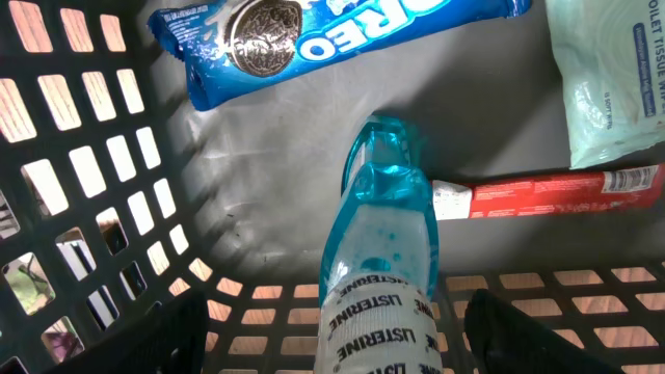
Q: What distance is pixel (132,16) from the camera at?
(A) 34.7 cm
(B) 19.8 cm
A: B
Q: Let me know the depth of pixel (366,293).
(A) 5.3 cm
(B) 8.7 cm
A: B
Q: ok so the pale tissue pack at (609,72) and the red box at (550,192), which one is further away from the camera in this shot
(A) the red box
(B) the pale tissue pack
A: A
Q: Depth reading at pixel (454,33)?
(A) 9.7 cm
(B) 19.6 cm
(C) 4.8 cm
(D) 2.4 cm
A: B
